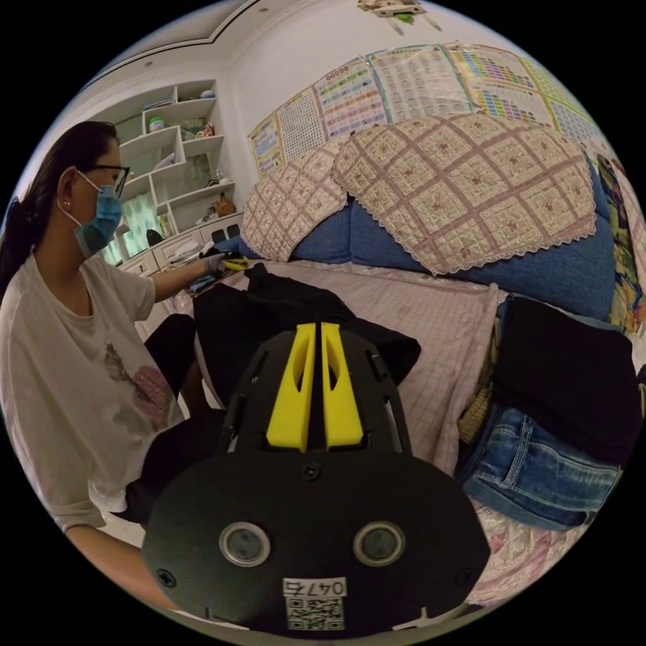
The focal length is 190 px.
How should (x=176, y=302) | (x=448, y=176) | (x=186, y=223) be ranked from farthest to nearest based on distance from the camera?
(x=186, y=223)
(x=176, y=302)
(x=448, y=176)

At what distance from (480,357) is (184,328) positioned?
2.783ft

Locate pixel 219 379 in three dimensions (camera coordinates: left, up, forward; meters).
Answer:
(0.229, -0.121, 0.384)

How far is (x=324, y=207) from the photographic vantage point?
2.547ft

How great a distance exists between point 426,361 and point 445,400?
0.090 m

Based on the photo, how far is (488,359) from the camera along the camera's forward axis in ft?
0.789

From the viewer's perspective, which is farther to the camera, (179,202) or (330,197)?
(179,202)

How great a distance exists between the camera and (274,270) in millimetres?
977

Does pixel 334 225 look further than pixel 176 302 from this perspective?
No

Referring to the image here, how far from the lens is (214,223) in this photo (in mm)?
1594

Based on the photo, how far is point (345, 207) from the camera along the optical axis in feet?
2.477

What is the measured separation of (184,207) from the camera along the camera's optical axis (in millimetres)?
1561

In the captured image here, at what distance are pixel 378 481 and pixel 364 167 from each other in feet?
2.918

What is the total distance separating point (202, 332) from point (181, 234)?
1.559 meters

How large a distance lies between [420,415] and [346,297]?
1.309ft

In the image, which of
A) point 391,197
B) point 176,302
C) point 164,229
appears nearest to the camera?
point 391,197

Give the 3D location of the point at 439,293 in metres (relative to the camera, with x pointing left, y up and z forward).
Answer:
(-0.341, 0.095, 0.479)

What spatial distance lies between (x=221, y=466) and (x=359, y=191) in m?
0.863

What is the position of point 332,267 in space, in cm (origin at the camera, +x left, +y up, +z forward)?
(-5.3, 26.3, 83.0)

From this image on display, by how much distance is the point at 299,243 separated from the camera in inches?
36.06

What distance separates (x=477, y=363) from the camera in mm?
233

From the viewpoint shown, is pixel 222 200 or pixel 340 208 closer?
pixel 340 208

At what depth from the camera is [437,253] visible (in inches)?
19.17
